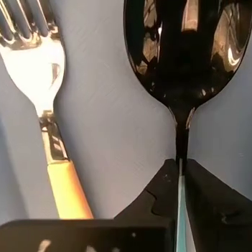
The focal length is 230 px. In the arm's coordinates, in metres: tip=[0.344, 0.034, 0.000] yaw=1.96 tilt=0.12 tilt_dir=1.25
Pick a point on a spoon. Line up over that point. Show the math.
Spoon: pixel (188, 50)
Spot straight below the gripper: (177, 166)
Offset right in the image ≈ 0.002 m
Offset up in the image ≈ 0.054 m
Image right, in the arm's axes = (cos(yaw), sin(yaw)) = (cos(1.96), sin(1.96)) = (-0.379, 0.925)
Image up, in the arm's axes = (-sin(yaw), cos(yaw)) = (-0.925, -0.379)
Move = offset right × image right + offset up × image up = 0.002 × (-0.379, 0.925) + 0.054 × (-0.925, -0.379) = (-0.051, -0.019) m
Target = tip + move = (0.344, 0.034) + (-0.051, -0.019) = (0.293, 0.015) m
Length of the move = √((-0.051)² + (-0.019)²) = 0.054 m
Lined up already (within 0.02 m)? 0.054 ≥ 0.02, so no
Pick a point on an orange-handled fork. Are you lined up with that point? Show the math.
Orange-handled fork: pixel (42, 72)
Spot straight below the gripper: (177, 166)
Offset right in the image ≈ -0.055 m
Offset up in the image ≈ 0.047 m
Image right, in the arm's axes = (cos(yaw), sin(yaw)) = (cos(1.96), sin(1.96)) = (-0.379, 0.925)
Image up, in the arm's axes = (-sin(yaw), cos(yaw)) = (-0.925, -0.379)
Move = offset right × image right + offset up × image up = -0.055 × (-0.379, 0.925) + 0.047 × (-0.925, -0.379) = (-0.023, -0.069) m
Target = tip + move = (0.344, 0.034) + (-0.023, -0.069) = (0.321, -0.035) m
Length of the move = √((-0.023)² + (-0.069)²) = 0.073 m
Lined up (within 0.02 m)? 0.073 ≥ 0.02, so no
